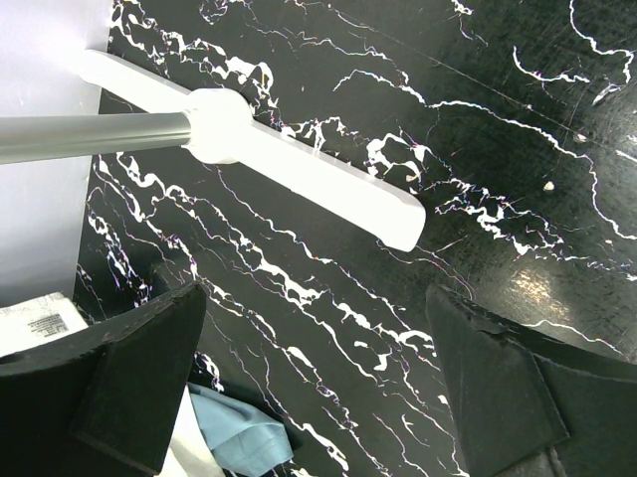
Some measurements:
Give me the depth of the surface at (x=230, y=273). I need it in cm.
around 35.8 cm
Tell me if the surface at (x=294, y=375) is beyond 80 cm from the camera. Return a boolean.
false
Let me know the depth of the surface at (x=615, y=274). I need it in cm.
around 19.7 cm
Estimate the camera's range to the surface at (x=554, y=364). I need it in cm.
around 7.4 cm
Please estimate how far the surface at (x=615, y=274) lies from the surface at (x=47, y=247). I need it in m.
around 0.568 m
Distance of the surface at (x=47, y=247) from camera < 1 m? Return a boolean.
true
